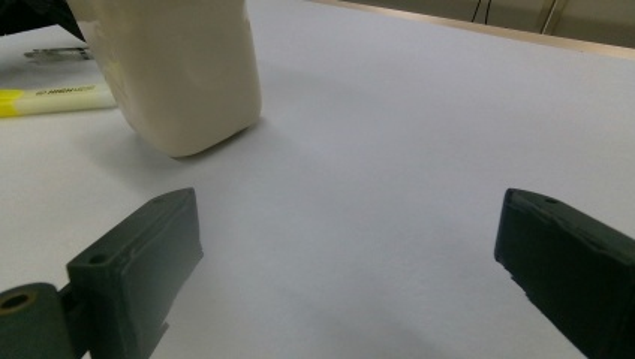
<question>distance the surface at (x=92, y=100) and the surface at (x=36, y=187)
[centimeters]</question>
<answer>About 9.2cm, straight-line.</answer>
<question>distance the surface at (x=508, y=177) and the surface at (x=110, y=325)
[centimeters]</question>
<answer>About 20.3cm, straight-line.</answer>
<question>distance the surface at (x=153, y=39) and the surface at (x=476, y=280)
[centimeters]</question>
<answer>About 19.0cm, straight-line.</answer>
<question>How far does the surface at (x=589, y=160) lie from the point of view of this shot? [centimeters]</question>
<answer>Somewhere near 20.0cm.</answer>
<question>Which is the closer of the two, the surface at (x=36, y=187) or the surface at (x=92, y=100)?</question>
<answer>The surface at (x=36, y=187), by the look of it.</answer>
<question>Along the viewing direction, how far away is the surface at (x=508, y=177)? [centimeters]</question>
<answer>Roughly 19.1cm from the viewpoint.</answer>
